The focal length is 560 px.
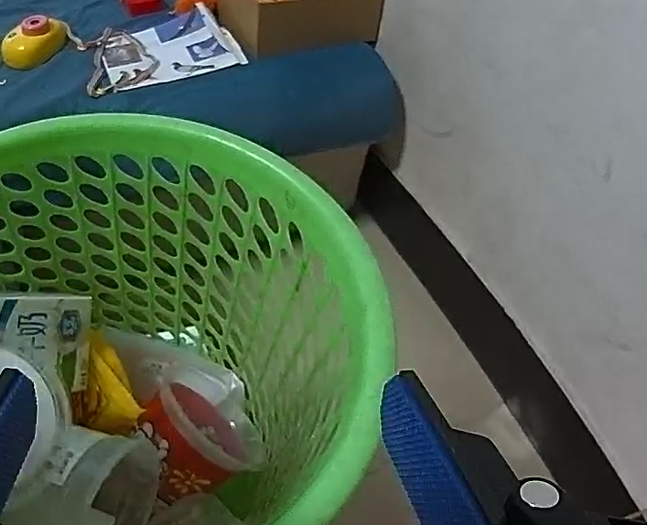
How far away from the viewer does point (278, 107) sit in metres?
0.874

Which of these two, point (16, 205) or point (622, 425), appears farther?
point (622, 425)

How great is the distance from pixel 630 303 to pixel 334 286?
593 millimetres

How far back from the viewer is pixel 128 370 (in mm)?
384

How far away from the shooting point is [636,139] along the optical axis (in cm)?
62.0

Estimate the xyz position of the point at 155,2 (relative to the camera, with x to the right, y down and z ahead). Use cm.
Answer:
(-31.5, -51.3, 98.8)

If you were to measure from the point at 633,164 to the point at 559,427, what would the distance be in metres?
0.457

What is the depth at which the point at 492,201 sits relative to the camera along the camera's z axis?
0.895 metres

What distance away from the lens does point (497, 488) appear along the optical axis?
0.084 m

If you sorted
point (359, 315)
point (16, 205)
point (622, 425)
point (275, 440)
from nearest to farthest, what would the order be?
point (359, 315) < point (16, 205) < point (275, 440) < point (622, 425)

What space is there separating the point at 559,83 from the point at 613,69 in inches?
3.75

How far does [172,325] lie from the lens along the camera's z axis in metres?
0.413

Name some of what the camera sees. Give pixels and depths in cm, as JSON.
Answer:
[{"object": "cardboard box", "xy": [300, 3], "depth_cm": 88.6}, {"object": "yellow toy", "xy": [33, 44], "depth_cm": 83.9}, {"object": "blue sofa", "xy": [204, 99], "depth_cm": 83.7}, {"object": "leaflet", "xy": [181, 58], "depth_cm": 89.0}]

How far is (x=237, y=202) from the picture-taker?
0.324 metres

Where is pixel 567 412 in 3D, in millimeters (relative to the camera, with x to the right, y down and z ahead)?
(410, 244, 846)

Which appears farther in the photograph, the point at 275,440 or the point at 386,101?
the point at 386,101

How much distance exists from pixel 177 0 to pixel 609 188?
2.713 feet

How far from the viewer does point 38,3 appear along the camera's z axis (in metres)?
1.007
